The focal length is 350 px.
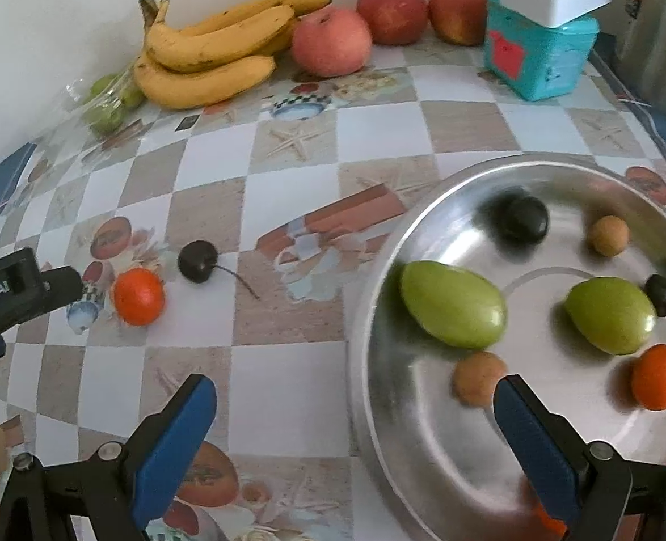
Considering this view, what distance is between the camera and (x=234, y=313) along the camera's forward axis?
201 mm

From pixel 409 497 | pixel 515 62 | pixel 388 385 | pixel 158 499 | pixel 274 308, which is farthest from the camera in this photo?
pixel 515 62

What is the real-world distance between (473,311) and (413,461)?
7.4 centimetres

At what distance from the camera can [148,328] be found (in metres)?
0.209

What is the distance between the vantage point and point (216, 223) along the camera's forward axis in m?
0.232

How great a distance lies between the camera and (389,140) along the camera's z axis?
0.236 m

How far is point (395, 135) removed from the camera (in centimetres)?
23.7

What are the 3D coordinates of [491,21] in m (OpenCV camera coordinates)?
(0.128, -0.210, 0.213)

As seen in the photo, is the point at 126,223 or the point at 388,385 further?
the point at 126,223

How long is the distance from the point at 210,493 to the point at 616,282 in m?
0.245

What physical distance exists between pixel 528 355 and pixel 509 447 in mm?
50

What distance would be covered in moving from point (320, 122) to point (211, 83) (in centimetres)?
12.3

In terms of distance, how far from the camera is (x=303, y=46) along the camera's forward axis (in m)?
0.256

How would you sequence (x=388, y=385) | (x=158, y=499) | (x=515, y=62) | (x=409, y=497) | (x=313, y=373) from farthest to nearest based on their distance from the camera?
(x=515, y=62)
(x=313, y=373)
(x=388, y=385)
(x=409, y=497)
(x=158, y=499)

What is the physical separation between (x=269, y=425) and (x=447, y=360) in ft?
0.325

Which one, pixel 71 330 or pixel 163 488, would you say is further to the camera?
pixel 71 330

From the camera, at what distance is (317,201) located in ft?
0.732

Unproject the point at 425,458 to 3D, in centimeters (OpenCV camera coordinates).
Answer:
(4.2, 8.8, 14.1)

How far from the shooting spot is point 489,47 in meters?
0.239

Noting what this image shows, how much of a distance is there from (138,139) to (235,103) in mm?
114

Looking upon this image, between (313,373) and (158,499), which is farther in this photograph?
(313,373)

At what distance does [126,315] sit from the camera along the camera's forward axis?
7.45 inches

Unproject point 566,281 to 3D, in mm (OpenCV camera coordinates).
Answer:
(136, 6, 171)
